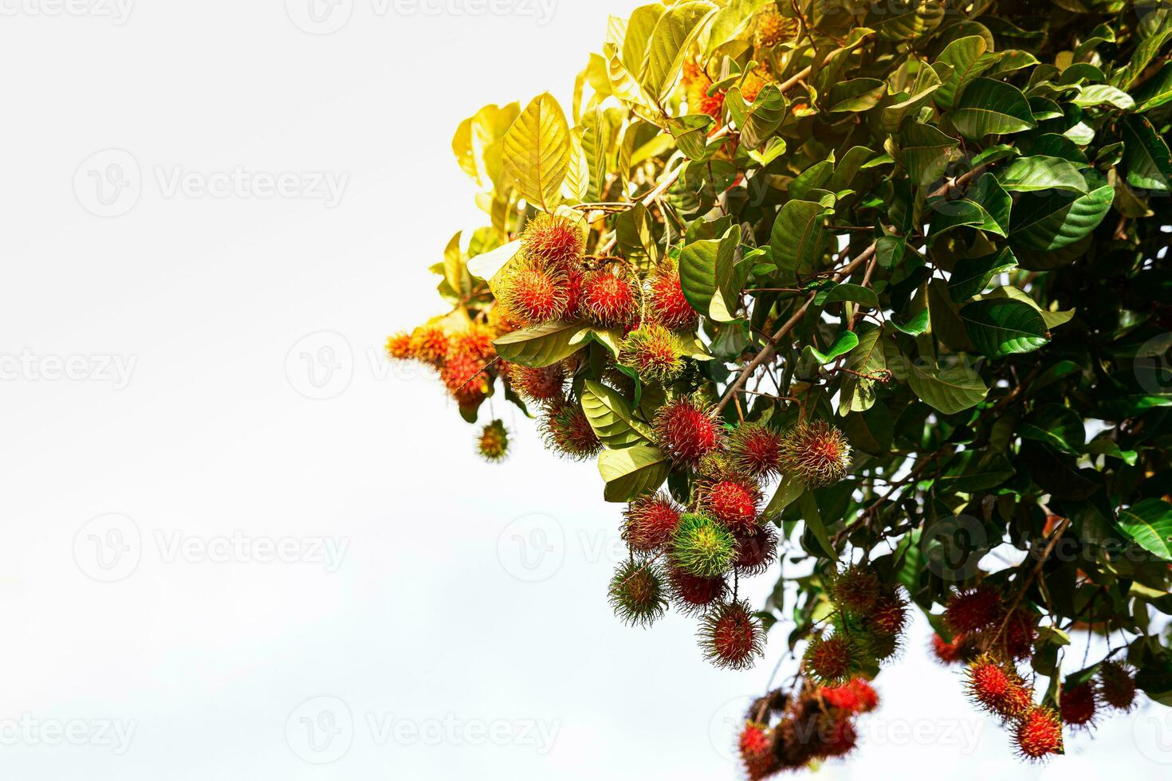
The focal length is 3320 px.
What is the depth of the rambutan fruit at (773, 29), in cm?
291.3
